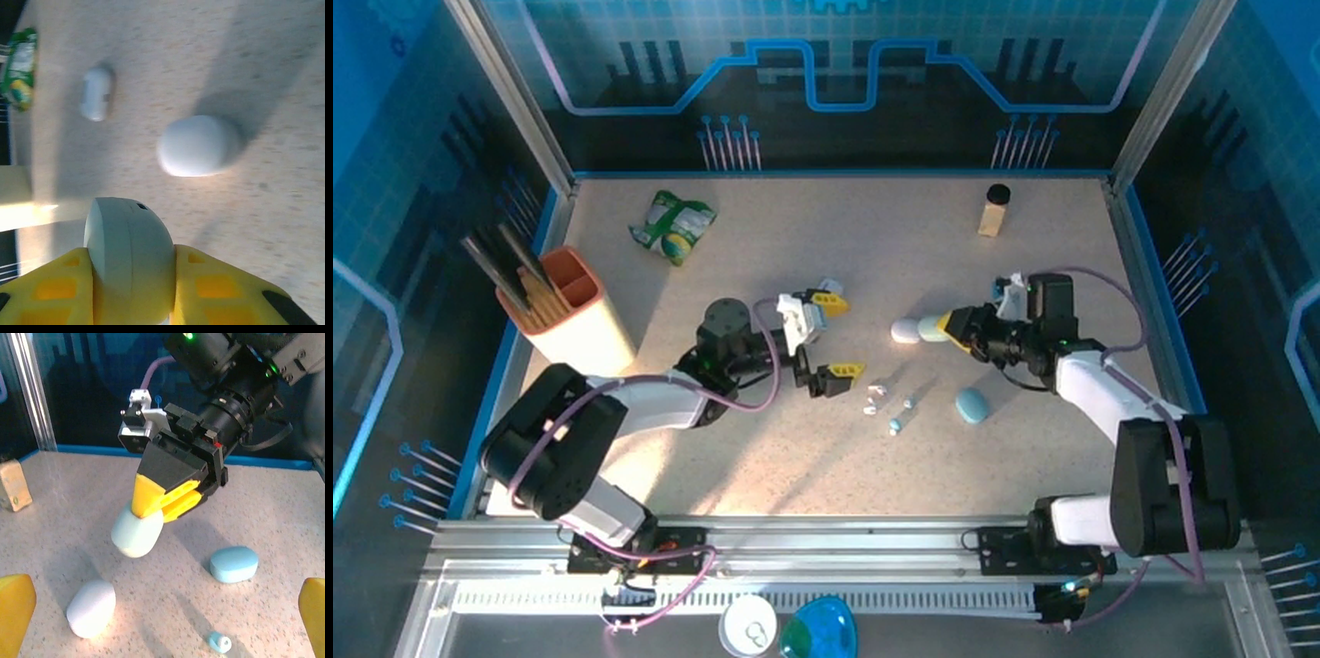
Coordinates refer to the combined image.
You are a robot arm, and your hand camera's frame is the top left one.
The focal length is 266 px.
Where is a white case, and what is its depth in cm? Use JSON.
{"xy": [197, 146], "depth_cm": 17.0}
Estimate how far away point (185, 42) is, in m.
0.21
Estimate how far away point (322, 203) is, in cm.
13.7
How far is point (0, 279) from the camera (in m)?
0.76
